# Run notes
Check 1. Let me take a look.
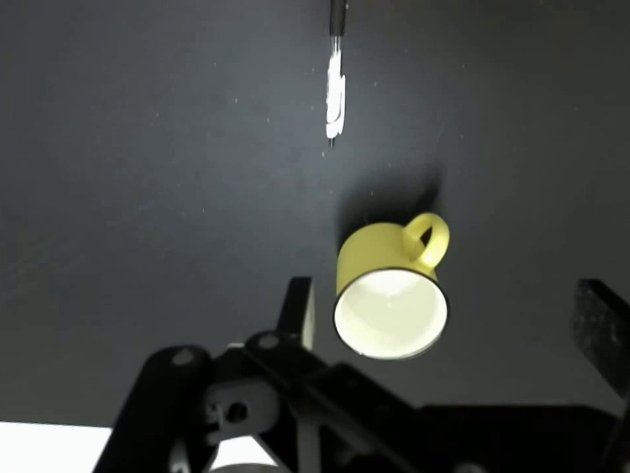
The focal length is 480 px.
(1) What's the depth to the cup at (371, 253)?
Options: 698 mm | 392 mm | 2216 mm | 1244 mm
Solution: 392 mm
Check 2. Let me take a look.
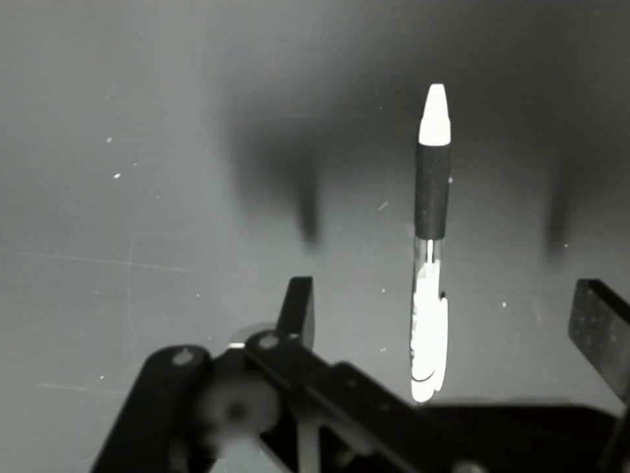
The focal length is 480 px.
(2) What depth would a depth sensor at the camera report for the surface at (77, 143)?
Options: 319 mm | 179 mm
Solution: 179 mm
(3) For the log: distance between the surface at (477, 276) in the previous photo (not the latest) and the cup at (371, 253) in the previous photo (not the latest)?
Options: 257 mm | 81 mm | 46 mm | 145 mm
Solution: 145 mm
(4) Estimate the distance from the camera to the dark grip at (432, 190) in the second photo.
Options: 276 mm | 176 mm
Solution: 176 mm
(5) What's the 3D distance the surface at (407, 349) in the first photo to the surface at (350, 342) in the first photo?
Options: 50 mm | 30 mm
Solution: 50 mm
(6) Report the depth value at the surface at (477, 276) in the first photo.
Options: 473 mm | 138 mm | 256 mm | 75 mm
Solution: 473 mm
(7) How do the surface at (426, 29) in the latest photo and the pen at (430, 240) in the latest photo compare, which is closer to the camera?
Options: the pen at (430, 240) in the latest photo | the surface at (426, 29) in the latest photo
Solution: the surface at (426, 29) in the latest photo
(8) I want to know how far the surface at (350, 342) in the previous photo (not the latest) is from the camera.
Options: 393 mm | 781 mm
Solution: 393 mm
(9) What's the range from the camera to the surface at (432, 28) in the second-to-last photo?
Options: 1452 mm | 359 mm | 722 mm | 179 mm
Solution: 359 mm
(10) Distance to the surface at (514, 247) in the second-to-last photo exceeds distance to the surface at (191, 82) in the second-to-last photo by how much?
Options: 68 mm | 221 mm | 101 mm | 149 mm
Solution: 68 mm
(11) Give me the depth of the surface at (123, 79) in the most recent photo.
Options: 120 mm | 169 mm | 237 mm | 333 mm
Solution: 169 mm
